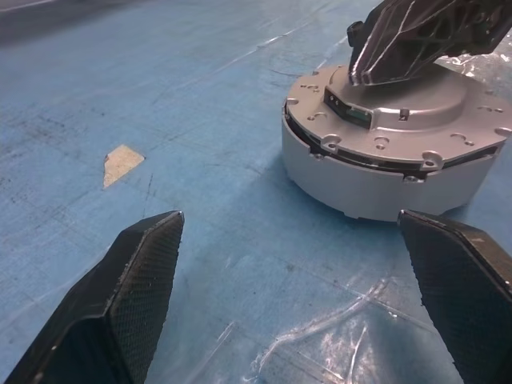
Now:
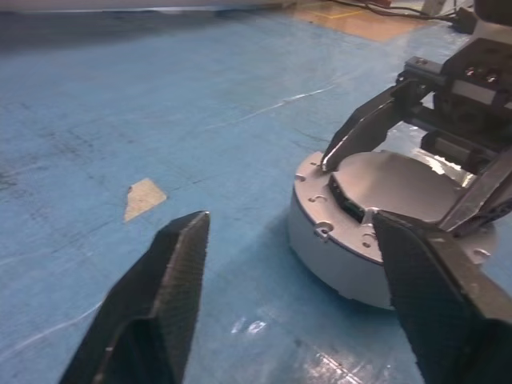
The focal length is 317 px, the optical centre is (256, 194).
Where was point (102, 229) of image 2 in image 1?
[81, 199]
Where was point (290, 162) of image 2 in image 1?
[270, 102]
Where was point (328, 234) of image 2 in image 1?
moved
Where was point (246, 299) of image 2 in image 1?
[234, 237]
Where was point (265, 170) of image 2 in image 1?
[243, 114]
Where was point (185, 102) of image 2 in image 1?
[154, 67]
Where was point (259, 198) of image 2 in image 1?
[239, 141]
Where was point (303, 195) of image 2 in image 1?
moved
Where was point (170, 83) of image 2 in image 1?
[137, 53]
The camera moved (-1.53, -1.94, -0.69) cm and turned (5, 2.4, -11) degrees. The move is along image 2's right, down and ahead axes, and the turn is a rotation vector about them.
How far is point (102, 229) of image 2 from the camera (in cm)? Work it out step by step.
Match in image 1: (81, 199)
Lens distortion: small
With the camera's turn undone = (81, 199) rotated by (-5, -2.4, 11) degrees = (63, 191)
Disparity in x = 63 − 102 = -39 px
Pixels from centre = 63 − 256 = -193 px
Depth = (focal length × move right − pixels from centre × move ahead) ÷ disparity = (317 × (-1.53) − (-193) × (-0.69)) ÷ (-39) = (-485.01 − 133.17) ÷ (-39) = -618.18 ÷ (-39) = 15.9 cm
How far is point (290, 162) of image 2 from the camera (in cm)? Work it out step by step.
Match in image 1: (270, 102)
Lens distortion: small
With the camera's turn undone = (270, 102) rotated by (-5, -2.4, 11) degrees = (271, 134)
Disparity in y = 134 − 162 = -28 px
Pixels from centre = 134 − 194 = -60 px
Depth = (focal length × move down − pixels from centre × move ahead) ÷ disparity = (317 × (-1.94) − (-60) × (-0.69)) ÷ (-28) = (-614.98 − 41.4) ÷ (-28) = -656.38 ÷ (-28) = 23.4 cm
